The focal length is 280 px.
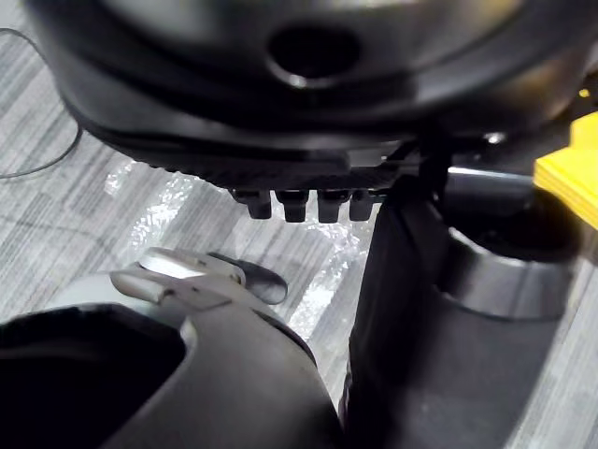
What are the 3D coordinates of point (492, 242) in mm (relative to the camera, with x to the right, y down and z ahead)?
(29, 0, 44)

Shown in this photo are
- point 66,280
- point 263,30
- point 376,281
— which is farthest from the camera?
point 66,280

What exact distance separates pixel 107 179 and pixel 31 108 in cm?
22.8

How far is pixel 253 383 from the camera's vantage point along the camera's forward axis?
3.37 inches

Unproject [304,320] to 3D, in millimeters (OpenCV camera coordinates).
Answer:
(-16, 168, 592)

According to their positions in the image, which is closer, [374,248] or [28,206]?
[374,248]

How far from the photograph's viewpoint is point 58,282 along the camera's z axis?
57.0 centimetres

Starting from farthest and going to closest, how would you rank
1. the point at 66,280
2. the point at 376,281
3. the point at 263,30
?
the point at 66,280
the point at 376,281
the point at 263,30

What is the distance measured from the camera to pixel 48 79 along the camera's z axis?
58.5 centimetres

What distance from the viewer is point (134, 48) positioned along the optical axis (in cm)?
4.0

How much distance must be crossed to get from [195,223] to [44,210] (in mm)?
312

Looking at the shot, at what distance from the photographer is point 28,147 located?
1.902 ft

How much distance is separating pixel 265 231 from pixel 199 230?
138 mm

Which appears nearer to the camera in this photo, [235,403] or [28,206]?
[235,403]

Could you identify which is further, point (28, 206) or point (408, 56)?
point (28, 206)

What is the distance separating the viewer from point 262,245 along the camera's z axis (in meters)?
0.60

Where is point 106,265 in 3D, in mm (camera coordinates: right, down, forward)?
(-420, 50, 575)

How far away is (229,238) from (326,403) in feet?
1.72

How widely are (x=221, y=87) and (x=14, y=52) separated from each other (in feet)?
3.03

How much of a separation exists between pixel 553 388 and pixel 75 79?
1014 millimetres

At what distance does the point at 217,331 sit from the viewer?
0.326 ft

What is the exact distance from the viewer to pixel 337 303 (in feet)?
1.97

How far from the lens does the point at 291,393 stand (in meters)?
0.09
